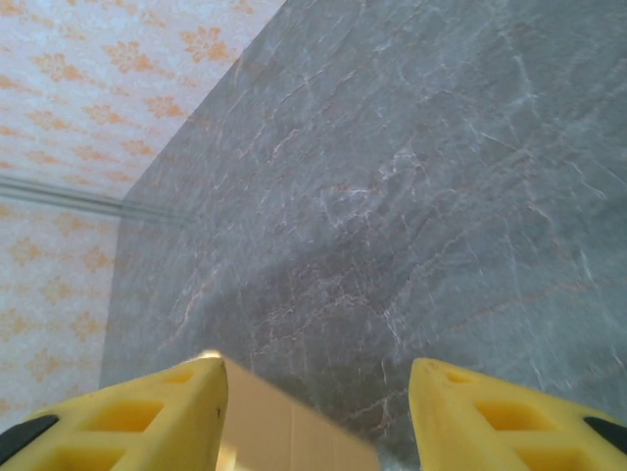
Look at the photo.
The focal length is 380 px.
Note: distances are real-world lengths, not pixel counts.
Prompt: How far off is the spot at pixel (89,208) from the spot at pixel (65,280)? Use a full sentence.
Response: Taking depth into account, the spot at pixel (65,280) and the spot at pixel (89,208) are 6.2 inches apart.

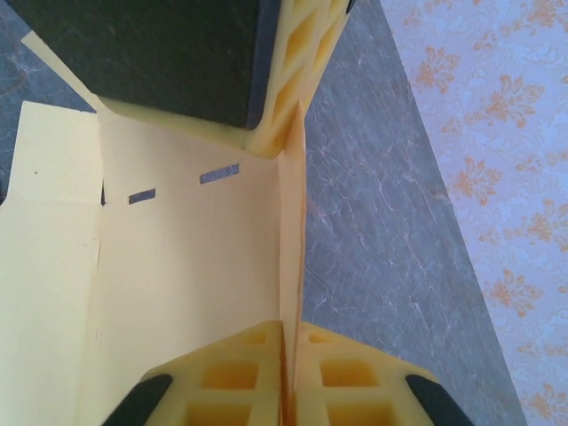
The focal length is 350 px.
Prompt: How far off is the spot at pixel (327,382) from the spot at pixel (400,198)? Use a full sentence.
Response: Taking depth into account, the spot at pixel (400,198) and the spot at pixel (327,382) are 12.6 inches apart.

